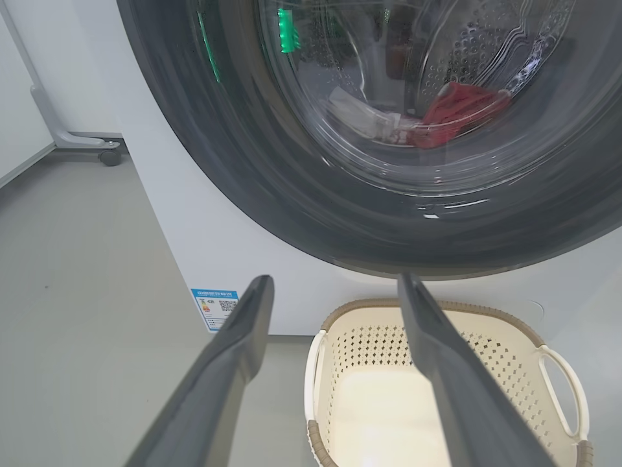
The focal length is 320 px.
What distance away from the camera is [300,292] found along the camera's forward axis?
0.418 metres

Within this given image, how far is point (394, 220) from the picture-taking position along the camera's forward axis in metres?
0.298

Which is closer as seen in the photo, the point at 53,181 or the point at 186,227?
the point at 186,227

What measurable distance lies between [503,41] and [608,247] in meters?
0.254

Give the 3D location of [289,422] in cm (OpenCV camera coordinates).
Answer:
(-2.7, 24.4, 41.4)

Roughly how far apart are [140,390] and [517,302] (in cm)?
51.9

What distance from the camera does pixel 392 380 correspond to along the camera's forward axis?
1.463 ft

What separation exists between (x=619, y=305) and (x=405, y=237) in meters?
0.560

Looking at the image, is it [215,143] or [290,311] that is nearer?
[215,143]

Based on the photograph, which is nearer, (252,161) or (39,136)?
(252,161)

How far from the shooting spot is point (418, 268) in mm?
323

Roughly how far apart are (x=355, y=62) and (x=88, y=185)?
777 millimetres

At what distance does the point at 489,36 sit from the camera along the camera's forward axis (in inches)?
11.09

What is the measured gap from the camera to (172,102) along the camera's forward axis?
0.228 metres

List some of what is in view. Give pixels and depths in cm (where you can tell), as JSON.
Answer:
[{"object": "basket", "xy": [485, 350]}, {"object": "washing machine", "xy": [188, 246], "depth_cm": 37.7}, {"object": "wheeled stand leg", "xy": [70, 140], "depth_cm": 83.1}]

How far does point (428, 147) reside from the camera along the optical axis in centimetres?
33.8

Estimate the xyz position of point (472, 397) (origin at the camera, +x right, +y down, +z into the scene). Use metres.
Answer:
(0.032, 0.033, 0.061)

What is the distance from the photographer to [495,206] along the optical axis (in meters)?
0.285
